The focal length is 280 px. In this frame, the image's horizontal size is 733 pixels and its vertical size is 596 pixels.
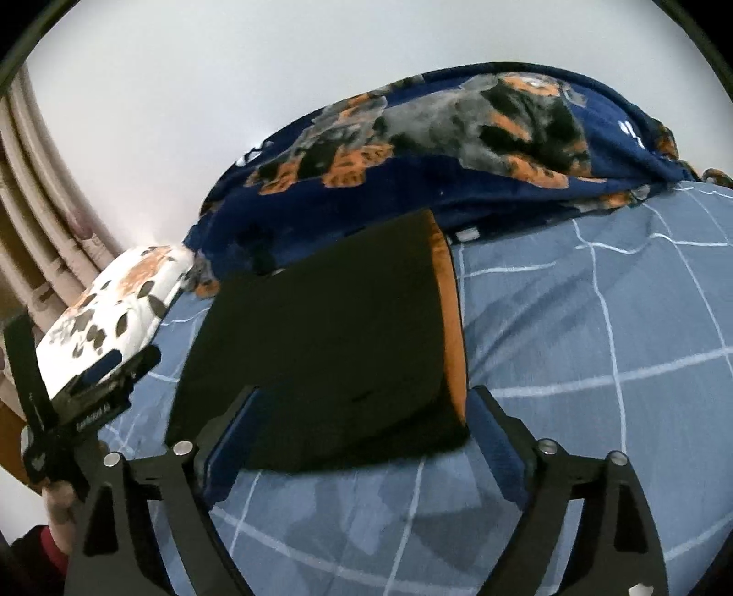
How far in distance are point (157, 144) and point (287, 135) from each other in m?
0.364

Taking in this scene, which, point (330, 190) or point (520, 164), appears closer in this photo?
point (520, 164)

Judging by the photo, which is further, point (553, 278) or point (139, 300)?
point (139, 300)

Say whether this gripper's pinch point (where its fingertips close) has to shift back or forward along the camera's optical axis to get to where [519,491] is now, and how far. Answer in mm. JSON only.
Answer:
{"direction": "back", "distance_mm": 69}

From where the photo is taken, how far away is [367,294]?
203 mm

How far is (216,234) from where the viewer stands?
1.209ft

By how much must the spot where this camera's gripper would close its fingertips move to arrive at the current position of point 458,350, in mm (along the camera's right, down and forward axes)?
(52, -15, 24)

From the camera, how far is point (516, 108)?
0.608 ft

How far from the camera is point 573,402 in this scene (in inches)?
5.12

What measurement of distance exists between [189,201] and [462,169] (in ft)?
1.976

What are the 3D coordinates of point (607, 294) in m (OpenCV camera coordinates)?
(0.183, -0.013, 0.156)

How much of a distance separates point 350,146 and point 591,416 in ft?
1.038

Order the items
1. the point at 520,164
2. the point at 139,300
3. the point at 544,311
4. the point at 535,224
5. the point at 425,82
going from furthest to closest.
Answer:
1. the point at 139,300
2. the point at 425,82
3. the point at 535,224
4. the point at 520,164
5. the point at 544,311

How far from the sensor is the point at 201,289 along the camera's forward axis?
433 mm

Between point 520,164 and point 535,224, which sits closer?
point 520,164

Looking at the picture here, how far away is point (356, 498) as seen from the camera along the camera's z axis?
0.150 m

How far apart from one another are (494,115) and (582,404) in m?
0.244

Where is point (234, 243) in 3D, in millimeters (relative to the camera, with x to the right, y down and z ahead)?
(-176, -92, 345)

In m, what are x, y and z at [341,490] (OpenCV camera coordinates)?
(-0.015, 0.116, 0.156)

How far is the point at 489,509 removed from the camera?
11.5cm

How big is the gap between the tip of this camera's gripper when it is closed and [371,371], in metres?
0.041

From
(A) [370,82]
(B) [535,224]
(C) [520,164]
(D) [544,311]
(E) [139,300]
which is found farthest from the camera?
(E) [139,300]

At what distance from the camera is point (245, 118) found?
376 millimetres

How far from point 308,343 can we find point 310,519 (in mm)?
131

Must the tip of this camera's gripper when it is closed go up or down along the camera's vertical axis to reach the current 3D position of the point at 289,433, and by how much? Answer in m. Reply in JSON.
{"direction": "down", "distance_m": 0.047}

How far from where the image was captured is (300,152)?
12.08 inches

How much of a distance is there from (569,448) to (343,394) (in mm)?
143
